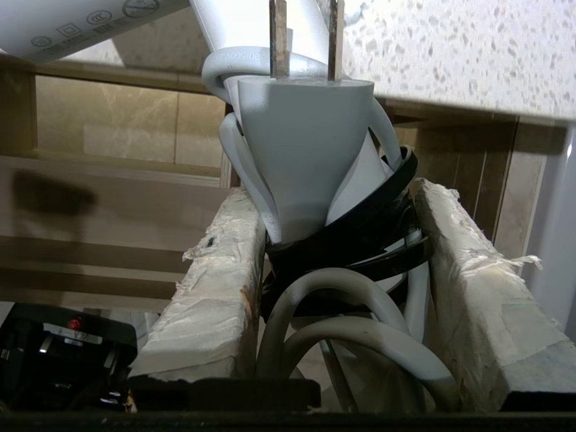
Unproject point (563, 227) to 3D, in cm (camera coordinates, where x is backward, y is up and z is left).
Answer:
(-46.6, -1.4, -34.7)

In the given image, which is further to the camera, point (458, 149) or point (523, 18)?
point (458, 149)

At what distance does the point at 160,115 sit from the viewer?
40.32 inches

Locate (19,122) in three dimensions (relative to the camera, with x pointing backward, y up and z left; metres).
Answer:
(-0.732, 0.170, 0.489)

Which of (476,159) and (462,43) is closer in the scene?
(462,43)

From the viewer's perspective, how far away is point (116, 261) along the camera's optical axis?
76.2 centimetres

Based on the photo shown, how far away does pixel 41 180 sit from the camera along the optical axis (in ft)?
2.585

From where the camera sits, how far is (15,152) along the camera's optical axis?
28.80 inches

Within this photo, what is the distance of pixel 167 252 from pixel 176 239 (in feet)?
0.104

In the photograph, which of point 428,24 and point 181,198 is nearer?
point 428,24

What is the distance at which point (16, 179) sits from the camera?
0.788m

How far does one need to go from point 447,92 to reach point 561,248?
0.384 meters

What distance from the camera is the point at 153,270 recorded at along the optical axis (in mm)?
744

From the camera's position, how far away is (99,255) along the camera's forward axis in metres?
0.778

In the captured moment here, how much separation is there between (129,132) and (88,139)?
0.107m

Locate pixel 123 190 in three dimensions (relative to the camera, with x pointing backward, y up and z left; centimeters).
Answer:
(-79.4, 5.1, 32.8)

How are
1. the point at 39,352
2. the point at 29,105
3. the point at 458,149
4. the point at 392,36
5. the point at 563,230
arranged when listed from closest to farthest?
1. the point at 392,36
2. the point at 563,230
3. the point at 458,149
4. the point at 29,105
5. the point at 39,352

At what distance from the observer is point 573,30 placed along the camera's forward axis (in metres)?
0.208

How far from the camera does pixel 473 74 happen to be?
0.684ft

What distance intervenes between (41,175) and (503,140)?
81.9 cm

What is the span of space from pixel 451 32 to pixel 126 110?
976 millimetres

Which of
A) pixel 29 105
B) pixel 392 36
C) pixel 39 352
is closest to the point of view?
pixel 392 36

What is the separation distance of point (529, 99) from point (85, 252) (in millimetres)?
800
